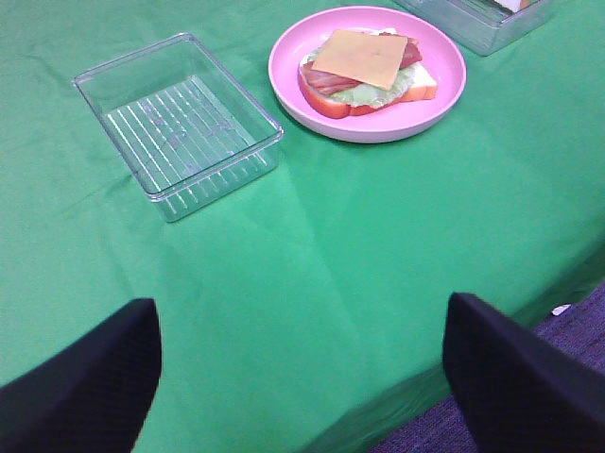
Say whether pixel (152, 249) is located less than 80 cm from the camera that shot this.
Options: Yes | No
Answer:
Yes
Can you tell if pixel (131, 427) is closer to the camera than pixel (447, 265)?
Options: Yes | No
Answer:
Yes
Depth of pixel (521, 125) minus depth of pixel (164, 400)?
Options: 7.5 cm | 15.5 cm
Answer:
15.5 cm
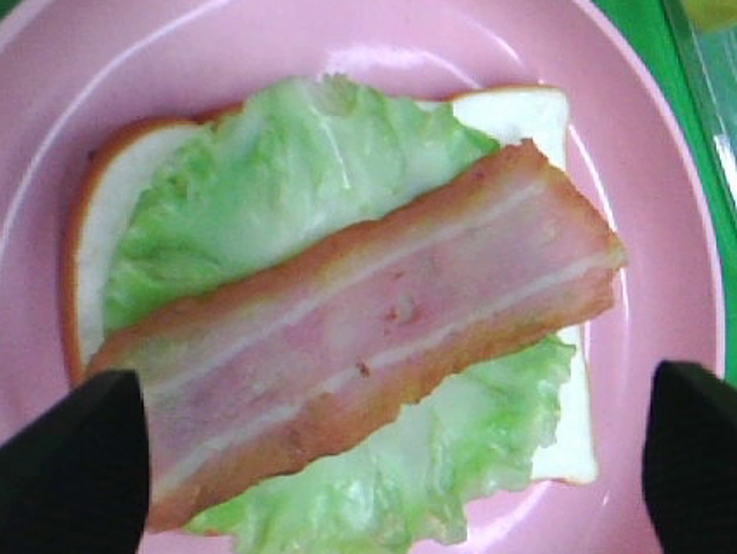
Say whether pixel (90, 542) is located less than 13 cm from the camera that shot this.
Options: Yes | No
Answer:
Yes
Can you tell if pixel (90, 175) is closer to the camera than pixel (672, 298)?
Options: No | Yes
Answer:
Yes
Depth of pixel (680, 113) minus depth of pixel (393, 217)?
Options: 7.8 cm | 3.6 cm
Answer:
7.8 cm
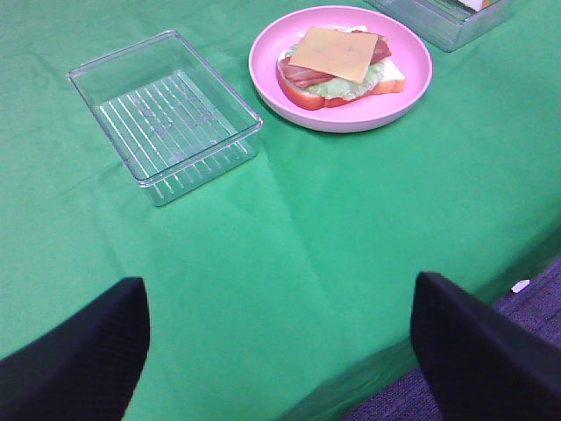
Say whether pixel (436, 103) is located less than 30 cm from the camera that shot this.
Options: No | Yes
Answer:
No
Can you tell if pixel (75, 216) is closer to the camera than pixel (253, 345)?
Options: No | Yes
Answer:
No
Depth of pixel (356, 89) minus depth of pixel (244, 322)?
Options: 4.9 cm | 8.0 cm | 3.0 cm | 13.0 cm
Answer:
13.0 cm
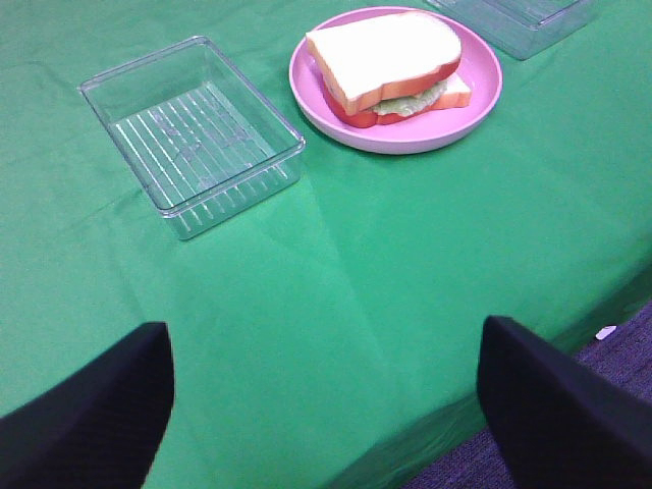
Say whether pixel (99, 397) is located less than 20 cm from the camera that shot this.
Options: Yes | No
Answer:
Yes
Can you tell if pixel (511, 415) is closer to the camera than pixel (266, 123)?
Options: No | Yes
Answer:
Yes
Depth of pixel (549, 110) minus depth of pixel (313, 276)?
Options: 6.9 cm | 10.8 cm
Answer:
10.8 cm
